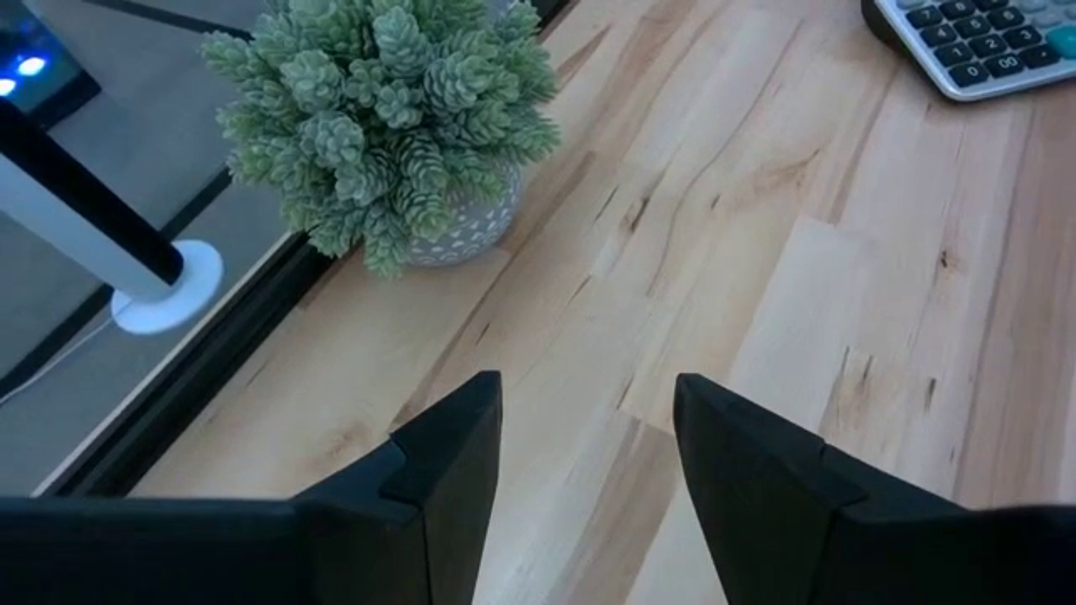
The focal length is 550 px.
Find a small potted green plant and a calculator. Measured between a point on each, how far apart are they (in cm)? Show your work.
Small potted green plant: pixel (382, 123), depth ~ 23.1 cm
Calculator: pixel (992, 47), depth ~ 33.4 cm
Gap across the image ~ 35.6 cm
Depth gap = 33.4 - 23.1 = 10.3 cm
Distance = sqrt(gap across the image**2 + depth gap**2) = sqrt(35.6**2 + 10.3**2) = 37.1 cm
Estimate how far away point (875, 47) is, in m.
0.37
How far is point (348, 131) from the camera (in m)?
0.20
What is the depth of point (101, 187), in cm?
126.2
